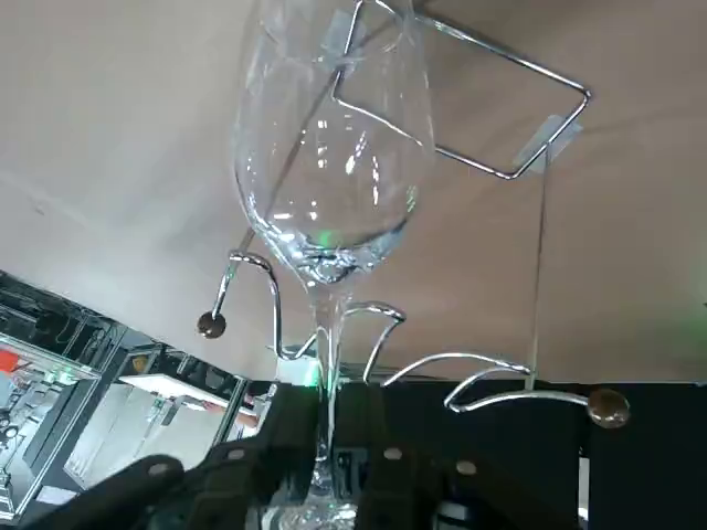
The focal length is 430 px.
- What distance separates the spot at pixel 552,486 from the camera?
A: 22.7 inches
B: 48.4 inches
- B
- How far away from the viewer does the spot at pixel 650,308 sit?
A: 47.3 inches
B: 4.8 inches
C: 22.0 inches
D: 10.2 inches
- C
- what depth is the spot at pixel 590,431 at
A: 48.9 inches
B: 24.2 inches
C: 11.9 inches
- A
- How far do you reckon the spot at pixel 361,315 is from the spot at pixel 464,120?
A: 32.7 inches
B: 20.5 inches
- B
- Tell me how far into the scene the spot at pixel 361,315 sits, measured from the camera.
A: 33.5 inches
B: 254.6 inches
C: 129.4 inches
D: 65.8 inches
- A
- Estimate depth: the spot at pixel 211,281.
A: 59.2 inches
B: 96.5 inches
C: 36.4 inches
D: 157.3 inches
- C
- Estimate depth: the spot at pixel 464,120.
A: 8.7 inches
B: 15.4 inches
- B
